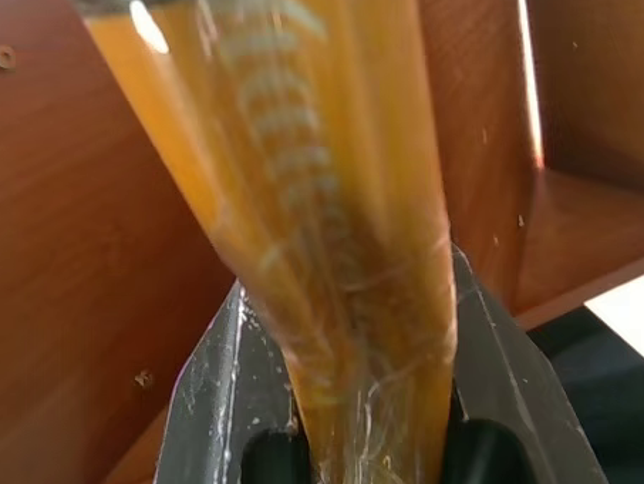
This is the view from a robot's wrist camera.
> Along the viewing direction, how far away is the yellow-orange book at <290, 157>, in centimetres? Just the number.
5.8
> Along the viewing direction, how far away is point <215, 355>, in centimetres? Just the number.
7.1
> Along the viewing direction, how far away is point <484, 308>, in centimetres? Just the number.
7.7
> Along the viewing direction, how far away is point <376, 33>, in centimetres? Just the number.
5.4
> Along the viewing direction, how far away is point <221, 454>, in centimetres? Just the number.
6.0
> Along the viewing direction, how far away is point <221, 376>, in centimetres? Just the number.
6.8
